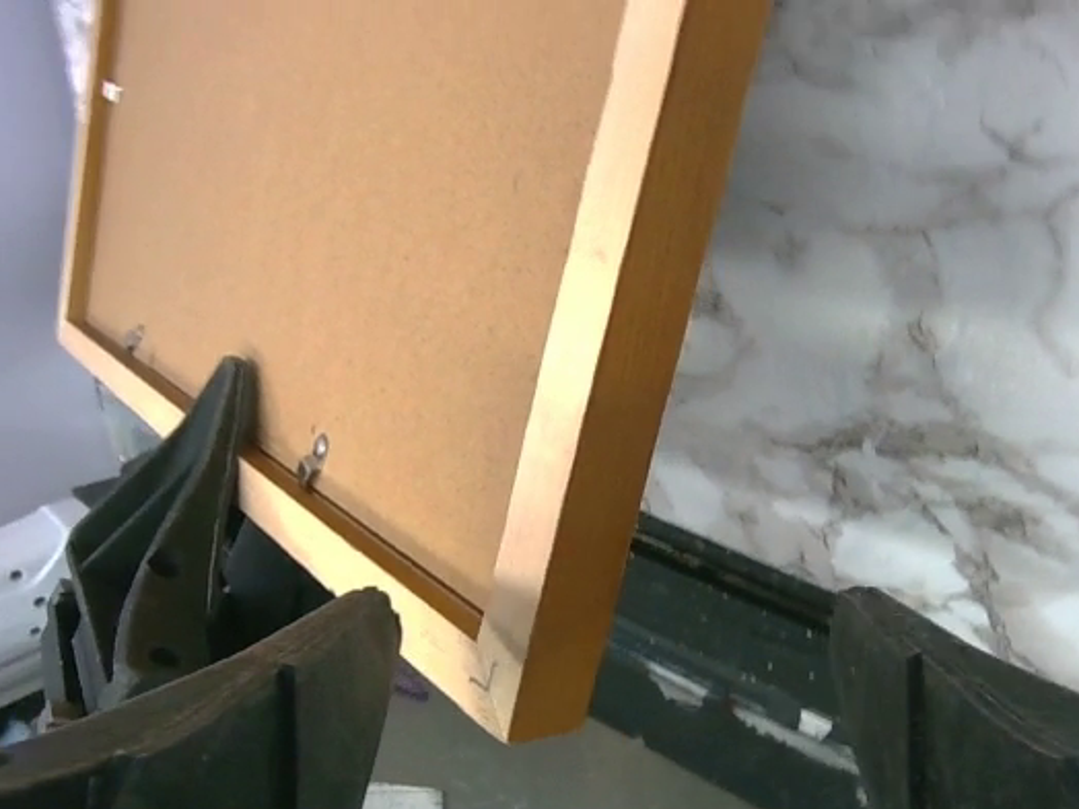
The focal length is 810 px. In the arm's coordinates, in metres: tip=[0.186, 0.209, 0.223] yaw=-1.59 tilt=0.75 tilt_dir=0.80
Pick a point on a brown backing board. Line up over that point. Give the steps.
Brown backing board: at (433, 210)
Spot straight below the gripper: (938, 378)
Error right in the picture ≈ -0.083 m
Error up in the picture ≈ 0.066 m
Picture right, in the arm's axes = (cos(yaw), sin(yaw)) = (cos(-1.59), sin(-1.59)) = (-0.019, -1.000)
Picture up, in the arm's axes = (-sin(yaw), cos(yaw)) = (1.000, -0.019)
Move = error right * picture right + error up * picture up = -0.083 * (-0.019, -1.000) + 0.066 * (1.000, -0.019) = (0.068, 0.082) m
New position = tip + move = (0.186, 0.209) + (0.068, 0.082) = (0.254, 0.291) m
Distance to move = sqrt(0.068^2 + 0.082^2) = 0.107 m
Lined up before moving (within 0.02 m)? 0.107 >= 0.02, so no
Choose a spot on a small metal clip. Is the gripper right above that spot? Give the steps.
Small metal clip: at (316, 462)
Spot straight below the gripper: (938, 378)
Error right in the picture ≈ -0.127 m
Error up in the picture ≈ -0.003 m
Picture right, in the arm's axes = (cos(yaw), sin(yaw)) = (cos(-1.59), sin(-1.59)) = (-0.019, -1.000)
Picture up, in the arm's axes = (-sin(yaw), cos(yaw)) = (1.000, -0.019)
Move = error right * picture right + error up * picture up = -0.127 * (-0.019, -1.000) + (-0.003) * (1.000, -0.019) = (-0.001, 0.127) m
New position = tip + move = (0.186, 0.209) + (-0.001, 0.127) = (0.185, 0.336) m
Distance to move = sqrt((-0.001)^2 + 0.127^2) = 0.127 m
Lined up (within 0.02 m)? 0.127 >= 0.02, so no
